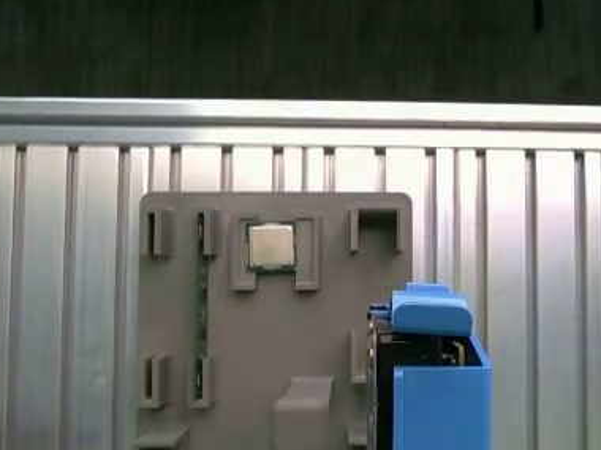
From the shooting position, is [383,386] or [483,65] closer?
[383,386]

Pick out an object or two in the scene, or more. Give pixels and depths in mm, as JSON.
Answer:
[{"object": "chip", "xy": [271, 247], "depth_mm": 469}]

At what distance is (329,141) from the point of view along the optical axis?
49.5 cm

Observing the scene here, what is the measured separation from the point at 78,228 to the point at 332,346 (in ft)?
0.706

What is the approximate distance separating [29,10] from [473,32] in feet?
3.120

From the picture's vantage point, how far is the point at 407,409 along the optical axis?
0.123 meters

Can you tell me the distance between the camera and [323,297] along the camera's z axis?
1.556ft

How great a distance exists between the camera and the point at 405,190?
0.486 m

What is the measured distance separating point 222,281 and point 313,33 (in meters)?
0.995

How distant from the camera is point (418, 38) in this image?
1.343 meters

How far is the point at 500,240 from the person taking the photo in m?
0.476

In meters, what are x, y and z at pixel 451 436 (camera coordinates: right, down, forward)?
(0.030, 0.043, 0.122)

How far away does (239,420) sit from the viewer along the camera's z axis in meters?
0.471

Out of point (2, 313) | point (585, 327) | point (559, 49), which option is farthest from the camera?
point (559, 49)

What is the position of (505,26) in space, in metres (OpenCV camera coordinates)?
(0.444, -0.433, 1.331)

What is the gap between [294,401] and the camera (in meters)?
0.338

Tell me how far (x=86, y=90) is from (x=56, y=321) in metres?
1.002

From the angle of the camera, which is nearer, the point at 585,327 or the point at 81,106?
the point at 585,327
